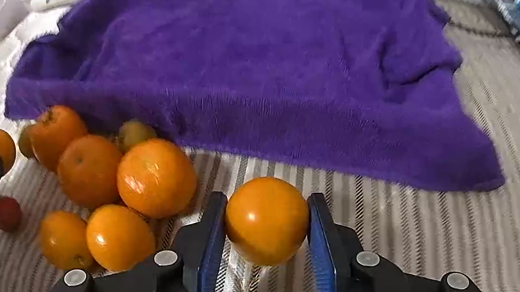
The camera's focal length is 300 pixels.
the smooth orange fruit @ column 266, row 220 width (centimeters): 3.0
the smooth orange fruit @ column 266, row 220 camera depth (centimeters): 9.7
the purple towel @ column 251, row 55 → the smooth orange fruit @ column 266, row 220 length (centimeters): 15.2
